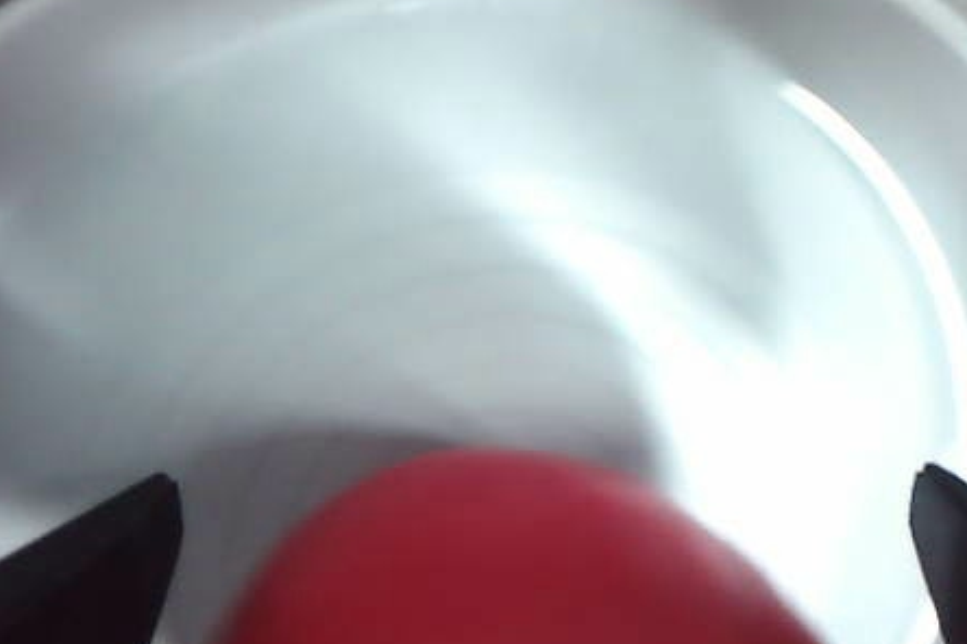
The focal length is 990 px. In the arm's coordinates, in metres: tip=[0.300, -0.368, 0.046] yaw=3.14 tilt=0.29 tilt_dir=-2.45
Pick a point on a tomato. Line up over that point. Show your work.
Tomato: at (523, 629)
Going straight down, the gripper lands at: (557, 497)
Gap right in the picture ~ -0.009 m
Gap up in the picture ~ -0.005 m
Picture right, in the arm's axes = (cos(yaw), sin(yaw)) = (cos(3.14), sin(3.14)) = (-1.000, 0.002)
Picture up, in the arm's axes = (-sin(yaw), cos(yaw)) = (-0.002, -1.000)
Move = gap right * picture right + gap up * picture up = -0.009 * (-1.000, 0.002) + (-0.005) * (-0.002, -1.000) = (0.009, 0.005) m
Target = tip + move = (0.300, -0.368) + (0.009, 0.005) = (0.309, -0.363) m
Distance to move = sqrt(0.009**2 + 0.005**2) = 0.010 m
Lined up to begin with (within 0.02 m)? 0.010 < 0.02, so yes
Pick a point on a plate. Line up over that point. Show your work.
Plate: at (491, 172)
Going straight down, the gripper lands at: (557, 497)
Gap right in the picture ~ -0.005 m
Gap up in the picture ~ 0.039 m
Picture right, in the arm's axes = (cos(yaw), sin(yaw)) = (cos(3.14), sin(3.14)) = (-1.000, 0.002)
Picture up, in the arm's axes = (-sin(yaw), cos(yaw)) = (-0.002, -1.000)
Move = gap right * picture right + gap up * picture up = -0.005 * (-1.000, 0.002) + 0.039 * (-0.002, -1.000) = (0.005, -0.039) m
Target = tip + move = (0.300, -0.368) + (0.005, -0.039) = (0.305, -0.407) m
Distance to move = sqrt(0.005**2 + (-0.039)**2) = 0.039 m
Lined up to begin with (within 0.02 m)? 0.039 >= 0.02, so no
